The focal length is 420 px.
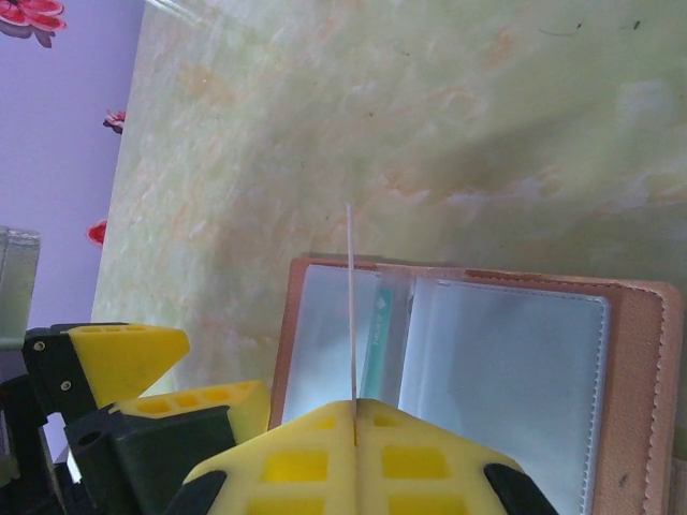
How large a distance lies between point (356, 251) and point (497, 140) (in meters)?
0.076

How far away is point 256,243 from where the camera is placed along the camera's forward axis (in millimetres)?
258

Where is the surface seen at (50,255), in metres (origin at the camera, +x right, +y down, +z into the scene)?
(-0.410, -0.003, 0.574)

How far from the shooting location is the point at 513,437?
4.92 inches

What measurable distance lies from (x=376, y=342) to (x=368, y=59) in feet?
0.455

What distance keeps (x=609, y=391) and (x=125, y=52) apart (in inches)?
30.33

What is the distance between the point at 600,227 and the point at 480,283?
40 millimetres

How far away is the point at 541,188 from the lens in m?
0.133

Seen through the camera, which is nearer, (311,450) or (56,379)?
(311,450)

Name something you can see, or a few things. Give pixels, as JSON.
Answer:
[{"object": "credit cards", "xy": [351, 300]}]

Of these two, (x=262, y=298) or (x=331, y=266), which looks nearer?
(x=331, y=266)

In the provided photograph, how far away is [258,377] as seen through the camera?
232 mm

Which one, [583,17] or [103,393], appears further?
[103,393]

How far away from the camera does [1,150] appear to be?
0.547 m

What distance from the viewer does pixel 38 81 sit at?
57.7 cm

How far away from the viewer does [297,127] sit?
244mm

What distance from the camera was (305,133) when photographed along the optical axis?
0.777 ft

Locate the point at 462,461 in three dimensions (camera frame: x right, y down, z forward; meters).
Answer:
(0.018, 0.032, 0.064)
